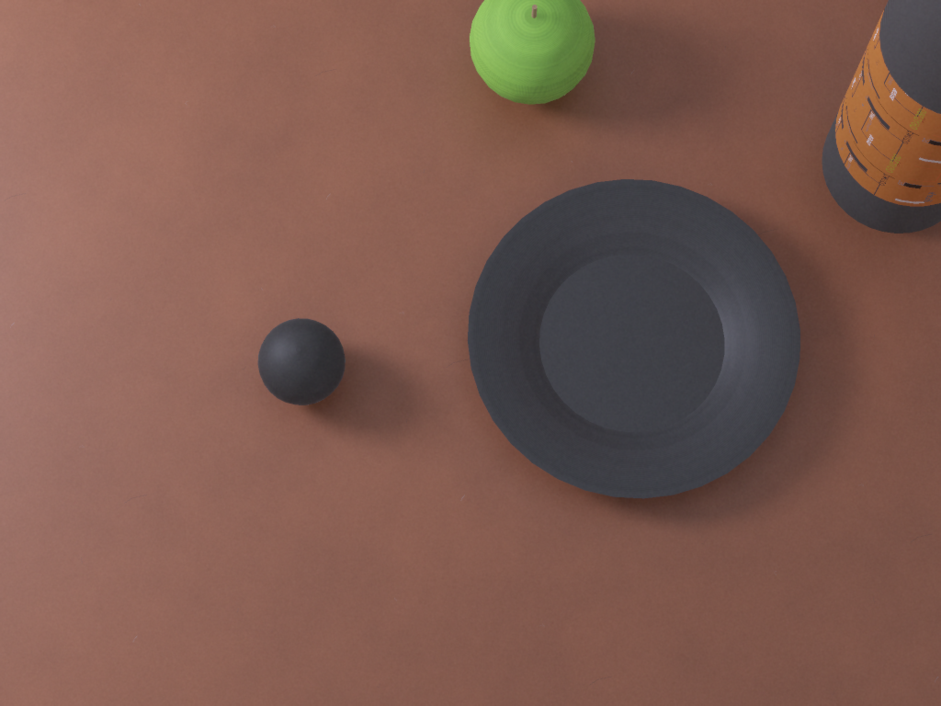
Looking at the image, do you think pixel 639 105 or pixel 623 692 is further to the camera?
pixel 639 105

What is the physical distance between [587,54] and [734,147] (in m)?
0.094

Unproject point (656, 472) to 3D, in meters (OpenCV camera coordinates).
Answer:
(0.091, 0.058, 0.970)

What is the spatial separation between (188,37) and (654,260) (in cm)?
27.3

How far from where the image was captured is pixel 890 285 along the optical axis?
3.317 ft

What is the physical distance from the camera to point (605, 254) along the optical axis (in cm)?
101.0

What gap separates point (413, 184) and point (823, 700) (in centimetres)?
33.0

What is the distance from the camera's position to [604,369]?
0.994m

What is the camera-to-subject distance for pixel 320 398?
0.971 metres

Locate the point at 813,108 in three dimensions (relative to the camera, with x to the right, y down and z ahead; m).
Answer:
(0.179, -0.128, 1.038)

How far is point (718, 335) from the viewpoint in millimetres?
999

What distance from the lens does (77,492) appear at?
98.1cm

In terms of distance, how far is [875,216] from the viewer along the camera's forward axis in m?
1.004

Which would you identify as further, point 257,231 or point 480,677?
point 257,231

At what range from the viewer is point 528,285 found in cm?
100.0

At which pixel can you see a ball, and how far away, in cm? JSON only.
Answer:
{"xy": [301, 361], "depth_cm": 95.6}

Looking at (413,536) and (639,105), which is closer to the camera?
(413,536)

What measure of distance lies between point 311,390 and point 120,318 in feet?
0.377
